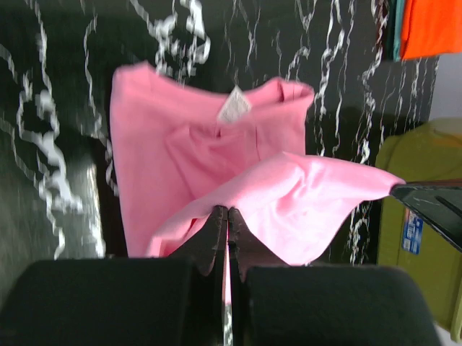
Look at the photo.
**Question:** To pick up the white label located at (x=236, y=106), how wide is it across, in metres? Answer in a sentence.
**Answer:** The estimated width of the white label located at (x=236, y=106) is 0.023 meters.

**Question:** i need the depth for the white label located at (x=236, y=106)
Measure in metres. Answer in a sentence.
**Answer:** The camera is separated from the white label located at (x=236, y=106) by 0.285 meters.

